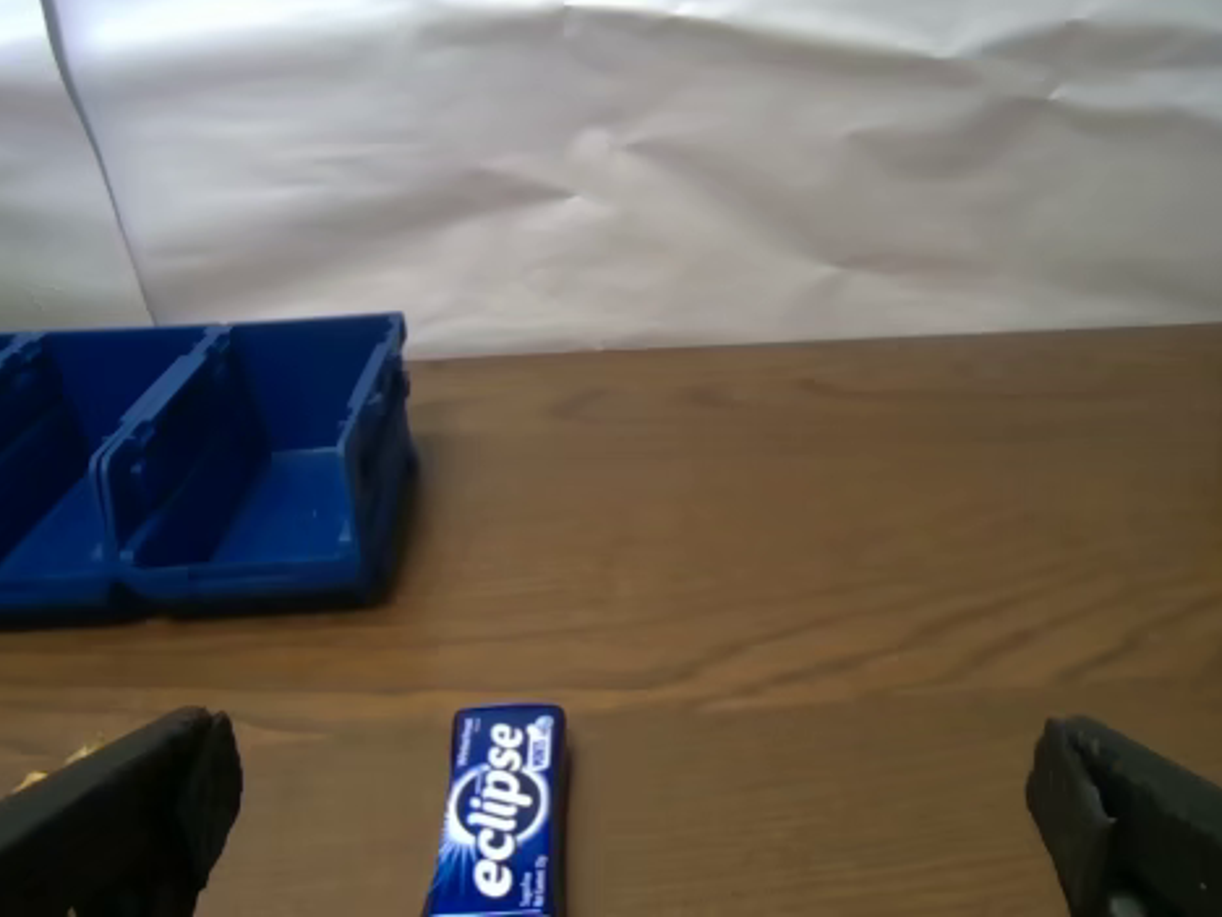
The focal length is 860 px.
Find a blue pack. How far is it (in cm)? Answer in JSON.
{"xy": [500, 876], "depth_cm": 24.0}
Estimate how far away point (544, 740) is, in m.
0.284
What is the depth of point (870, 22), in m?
0.528
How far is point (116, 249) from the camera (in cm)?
55.7
